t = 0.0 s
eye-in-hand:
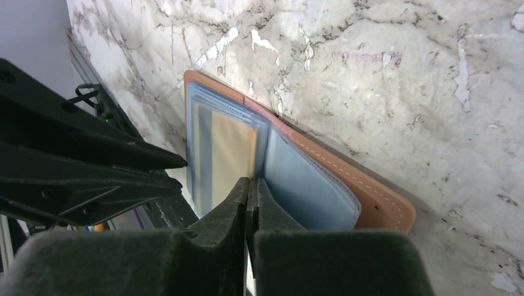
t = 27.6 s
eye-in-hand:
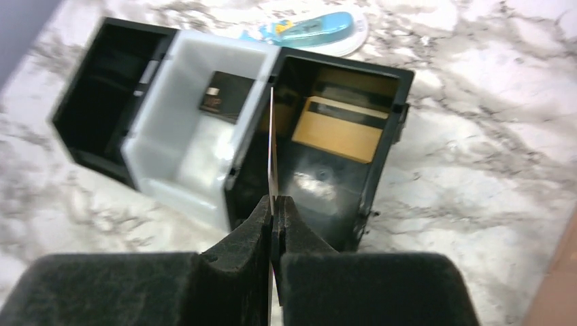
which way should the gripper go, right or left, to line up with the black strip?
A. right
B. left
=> A.
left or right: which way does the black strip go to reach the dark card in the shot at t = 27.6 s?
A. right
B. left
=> B.
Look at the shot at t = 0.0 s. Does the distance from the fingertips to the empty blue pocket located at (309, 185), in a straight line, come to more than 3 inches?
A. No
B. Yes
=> A.
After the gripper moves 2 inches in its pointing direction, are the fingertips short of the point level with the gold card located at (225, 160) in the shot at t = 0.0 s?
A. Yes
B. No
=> B.
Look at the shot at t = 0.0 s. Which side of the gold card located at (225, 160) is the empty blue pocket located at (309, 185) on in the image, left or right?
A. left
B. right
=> B.
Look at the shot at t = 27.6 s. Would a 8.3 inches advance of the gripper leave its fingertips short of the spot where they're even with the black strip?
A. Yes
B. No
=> B.
